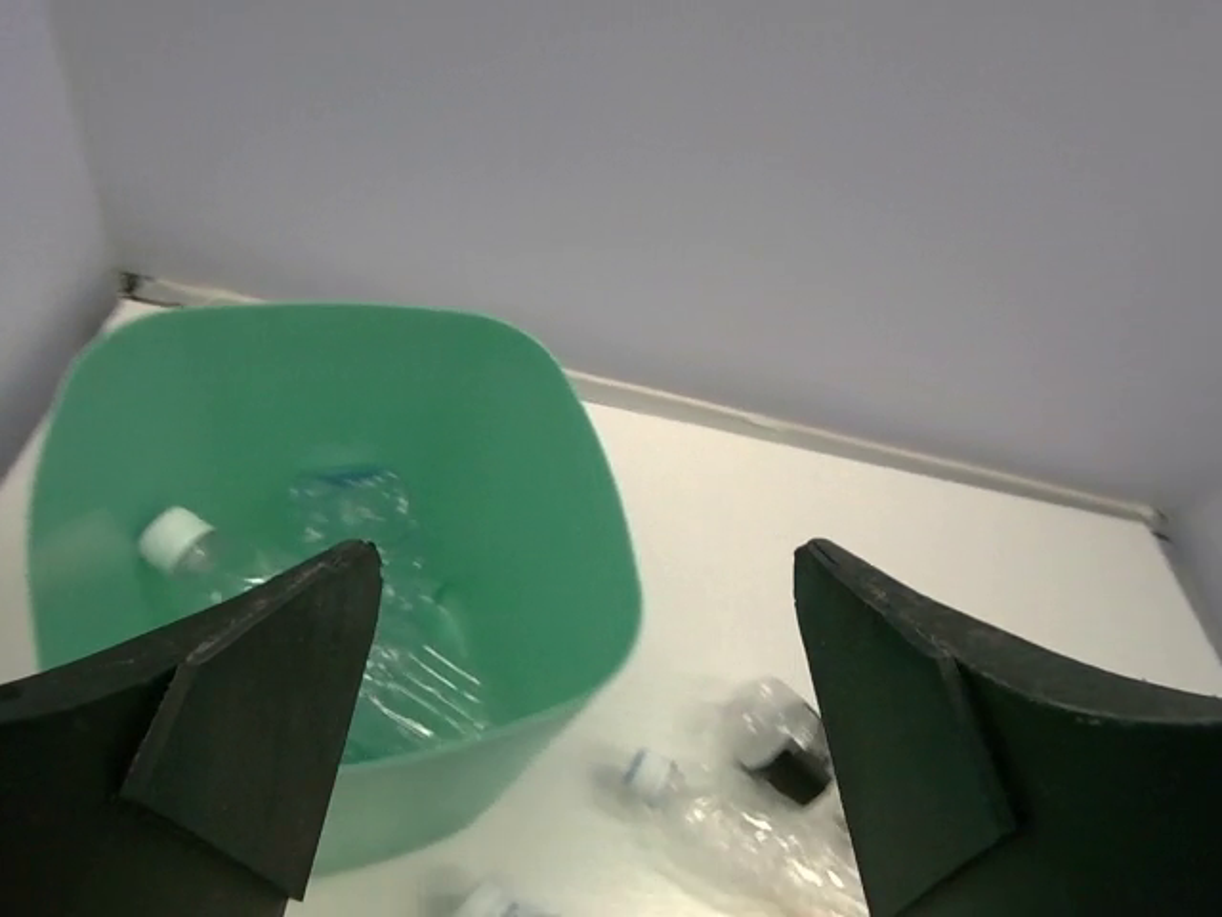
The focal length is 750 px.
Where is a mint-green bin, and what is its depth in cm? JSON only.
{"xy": [197, 409], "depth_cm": 33.3}
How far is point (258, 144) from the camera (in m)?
0.564
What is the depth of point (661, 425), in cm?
73.0
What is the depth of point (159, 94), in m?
0.536
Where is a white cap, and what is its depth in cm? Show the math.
Pixel: (176, 530)
Edge pixels: (147, 560), (193, 514)
Span in pixels = √((193 - 147)² + (560 - 514)²) = 65 px
Actual span ≈ 2.8 cm
Depth = focal length × actual span / span in pixels = 750 × 2.8 / 65 = 32.3 cm
